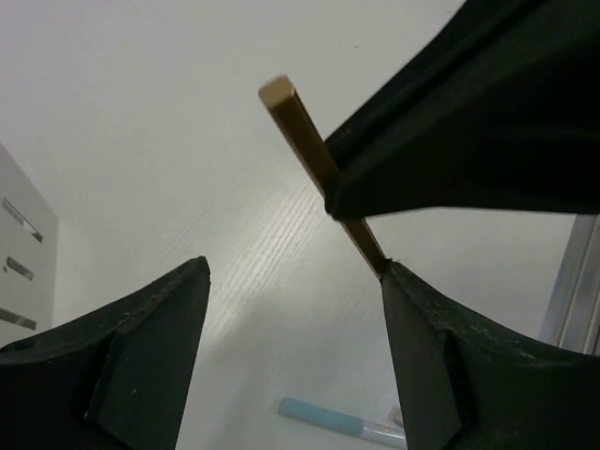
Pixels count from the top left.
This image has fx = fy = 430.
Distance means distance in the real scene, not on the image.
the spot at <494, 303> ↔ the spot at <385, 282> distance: 13.0 inches
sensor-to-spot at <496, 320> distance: 16.5 inches
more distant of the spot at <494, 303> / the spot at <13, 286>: The spot at <494, 303>
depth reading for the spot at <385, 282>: 5.7 inches
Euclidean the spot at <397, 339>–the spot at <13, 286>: 9.5 inches
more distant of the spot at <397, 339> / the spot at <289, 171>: The spot at <289, 171>
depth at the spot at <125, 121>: 15.8 inches
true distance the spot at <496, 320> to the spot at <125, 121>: 16.1 inches
